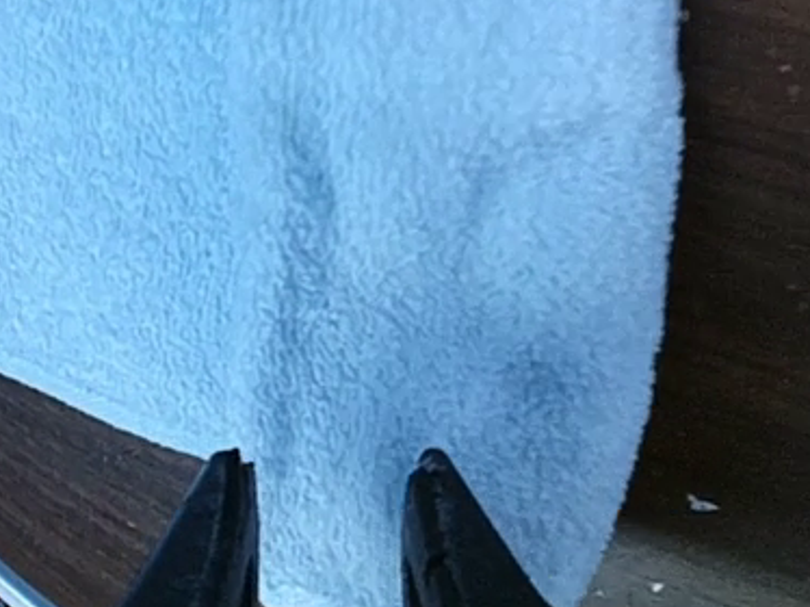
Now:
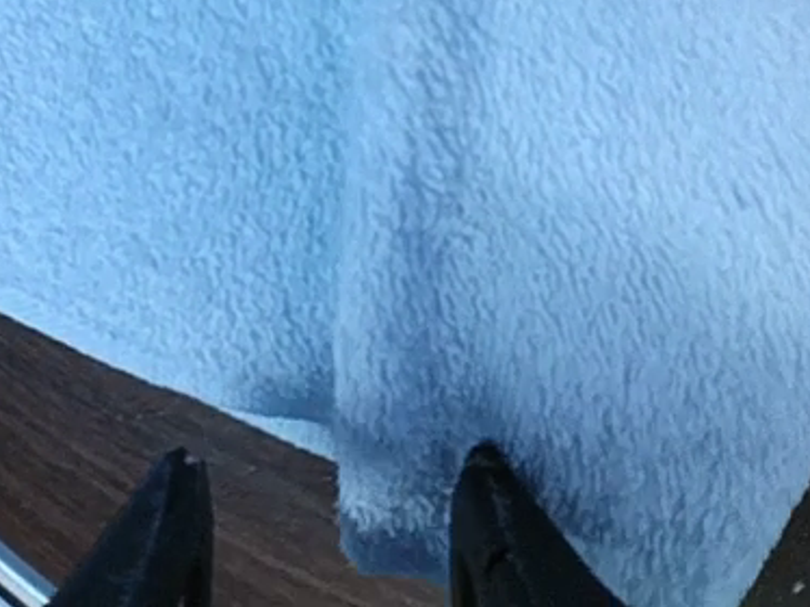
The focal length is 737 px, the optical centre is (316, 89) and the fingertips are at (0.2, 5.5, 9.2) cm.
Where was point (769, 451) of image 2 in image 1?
[576, 459]
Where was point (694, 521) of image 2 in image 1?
[534, 517]
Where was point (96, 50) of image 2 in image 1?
[67, 180]
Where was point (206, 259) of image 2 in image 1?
[149, 328]
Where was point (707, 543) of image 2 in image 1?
[550, 536]
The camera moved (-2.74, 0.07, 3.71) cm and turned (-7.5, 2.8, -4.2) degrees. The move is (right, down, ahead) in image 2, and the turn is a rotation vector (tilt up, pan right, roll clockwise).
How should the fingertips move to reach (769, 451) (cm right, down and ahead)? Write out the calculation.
Match in image 1: (576, 459)
Lens distortion: too large to triangulate
Depth by eye ~ 7.4 cm
Right of the camera ~ 5.9 cm
Down from the camera ~ 4.7 cm
From the fingertips = (right, down, depth) - fingertips = (5.9, 4.7, 7.4) - (0.2, 5.5, 9.2) = (5.7, -0.8, -1.8) cm
Is that point where the fingertips would close? no
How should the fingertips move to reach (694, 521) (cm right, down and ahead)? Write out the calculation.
Match in image 1: (534, 517)
Lens distortion: too large to triangulate
Depth by eye ~ 7.7 cm
Right of the camera ~ 5.0 cm
Down from the camera ~ 5.7 cm
From the fingertips = (right, down, depth) - fingertips = (5.0, 5.7, 7.7) - (0.2, 5.5, 9.2) = (4.8, 0.2, -1.5) cm
Is that point where the fingertips would close? maybe
